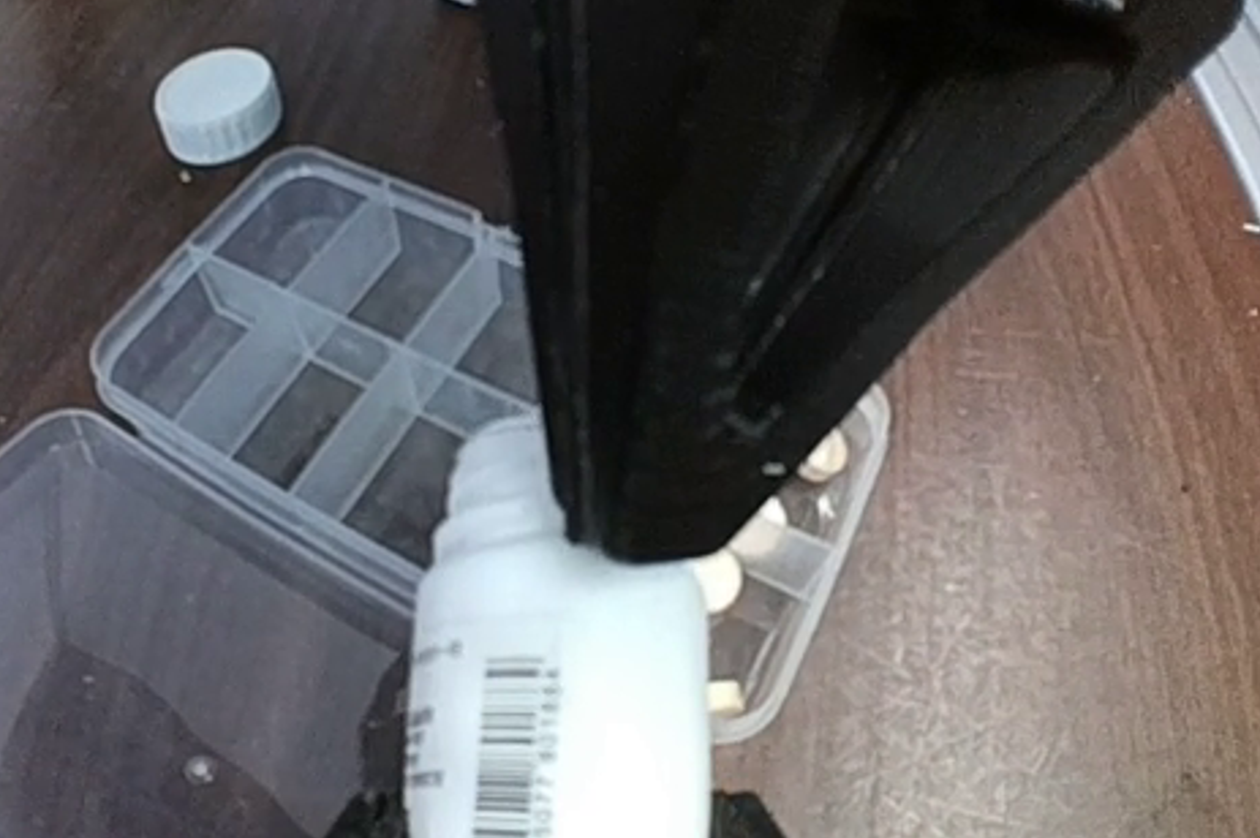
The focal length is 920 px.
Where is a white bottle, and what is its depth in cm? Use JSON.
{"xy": [559, 752], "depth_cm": 7.7}
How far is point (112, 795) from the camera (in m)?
0.122
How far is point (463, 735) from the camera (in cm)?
8.0
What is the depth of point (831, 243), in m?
0.077
